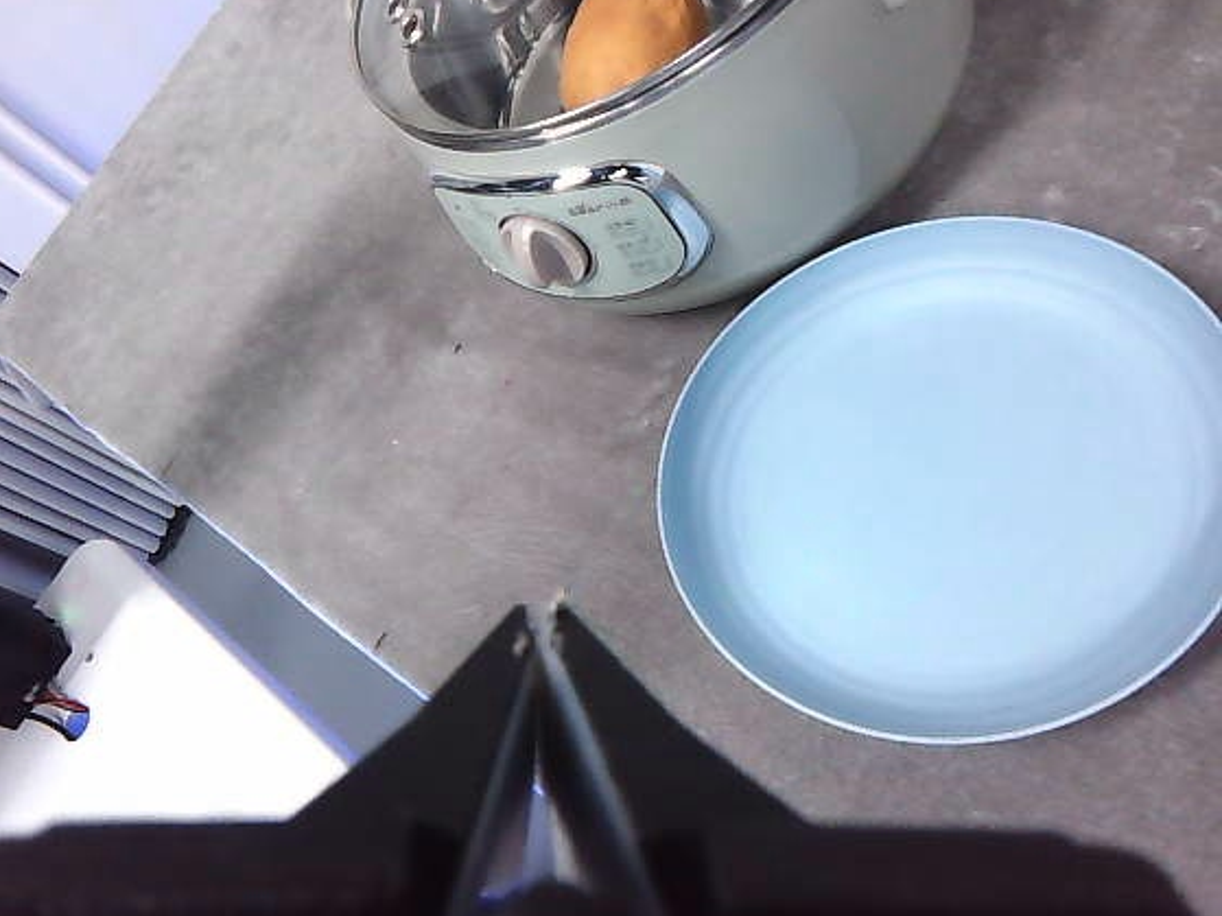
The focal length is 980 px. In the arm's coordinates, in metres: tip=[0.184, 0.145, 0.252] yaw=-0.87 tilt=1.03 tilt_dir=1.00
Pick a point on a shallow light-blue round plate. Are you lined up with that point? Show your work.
Shallow light-blue round plate: pixel (943, 464)
Going straight down, the gripper lands at: (873, 902)
Gap right in the image ≈ 0.054 m
Gap up in the image ≈ 0.143 m
Image right, in the arm's axes = (cos(yaw), sin(yaw)) = (cos(-0.87), sin(-0.87)) = (0.645, -0.764)
Image up, in the arm's axes = (-sin(yaw), cos(yaw)) = (0.764, 0.645)
Move = gap right × image right + gap up × image up = 0.054 × (0.645, -0.764) + 0.143 × (0.764, 0.645) = (0.144, 0.051) m
Target = tip + move = (0.184, 0.145) + (0.144, 0.051) = (0.328, 0.196) m
Distance to move = √(0.144² + 0.051²) = 0.153 m
Lined up (within 0.02 m)? 0.153 ≥ 0.02, so no
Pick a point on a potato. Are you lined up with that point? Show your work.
Potato: pixel (641, 16)
Going straight down, the gripper lands at: (873, 902)
Gap right in the image ≈ -0.013 m
Gap up in the image ≈ 0.316 m
Image right, in the arm's axes = (cos(yaw), sin(yaw)) = (cos(-0.87), sin(-0.87)) = (0.645, -0.764)
Image up, in the arm's axes = (-sin(yaw), cos(yaw)) = (0.764, 0.645)
Move = gap right × image right + gap up × image up = -0.013 × (0.645, -0.764) + 0.316 × (0.764, 0.645) = (0.233, 0.214) m
Target = tip + move = (0.184, 0.145) + (0.233, 0.214) = (0.417, 0.359) m
Distance to move = √(0.233² + 0.214²) = 0.316 m
Lined up (within 0.02 m)? 0.316 ≥ 0.02, so no
